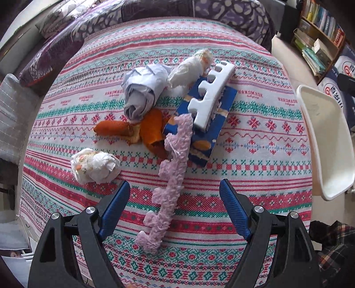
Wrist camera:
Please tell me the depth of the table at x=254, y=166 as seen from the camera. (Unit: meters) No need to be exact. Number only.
0.14

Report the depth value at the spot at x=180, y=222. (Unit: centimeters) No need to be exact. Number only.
13

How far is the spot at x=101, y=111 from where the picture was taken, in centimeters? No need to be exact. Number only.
19

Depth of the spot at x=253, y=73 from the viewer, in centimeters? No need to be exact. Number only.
18

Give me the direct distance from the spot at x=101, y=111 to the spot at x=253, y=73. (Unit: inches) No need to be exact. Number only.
10

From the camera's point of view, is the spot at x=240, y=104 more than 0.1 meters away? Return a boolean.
True

